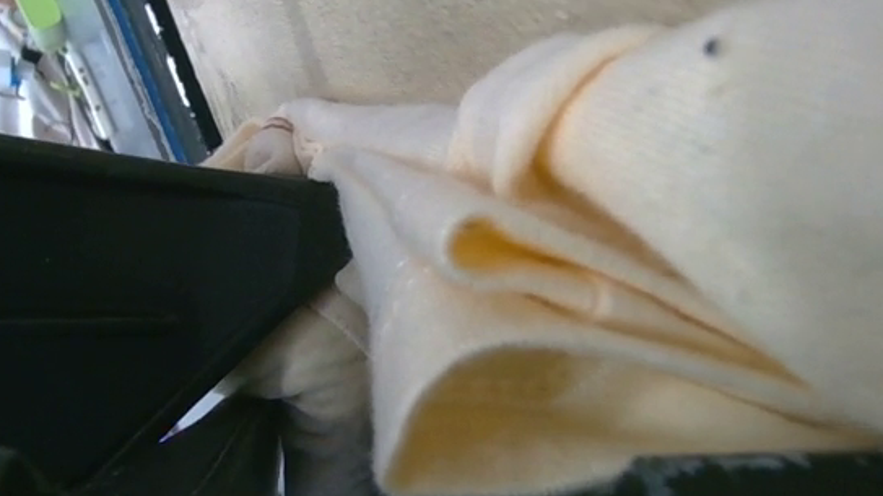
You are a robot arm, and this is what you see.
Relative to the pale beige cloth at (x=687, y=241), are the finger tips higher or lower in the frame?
The finger tips are lower in the frame.
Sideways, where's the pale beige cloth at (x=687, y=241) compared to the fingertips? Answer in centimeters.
The horizontal offset in the image from the tool tip to the pale beige cloth at (x=687, y=241) is 2.6 centimeters to the right.
